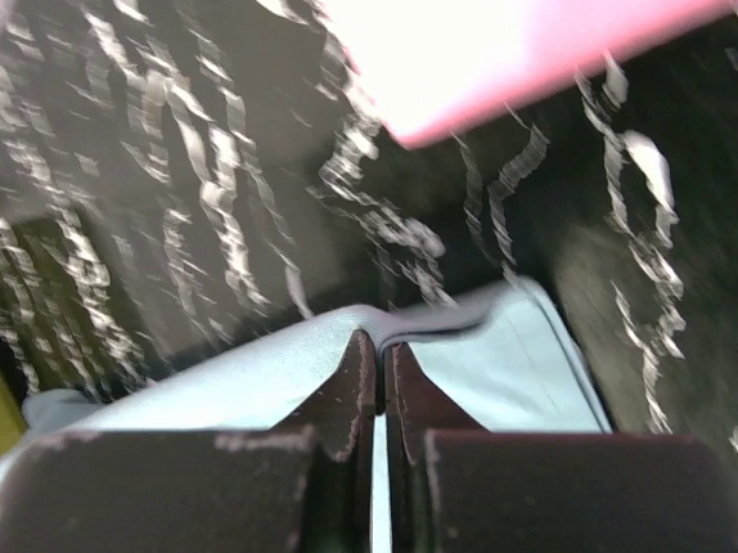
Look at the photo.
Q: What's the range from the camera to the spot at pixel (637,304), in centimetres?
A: About 19.3 cm
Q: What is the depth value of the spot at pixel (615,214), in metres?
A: About 0.187 m
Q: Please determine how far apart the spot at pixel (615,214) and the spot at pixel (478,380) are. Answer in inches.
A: About 3.6 in
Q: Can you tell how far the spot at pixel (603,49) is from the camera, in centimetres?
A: About 15.0 cm
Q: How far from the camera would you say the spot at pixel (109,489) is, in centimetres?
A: About 3.3 cm
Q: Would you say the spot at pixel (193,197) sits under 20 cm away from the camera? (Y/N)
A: N
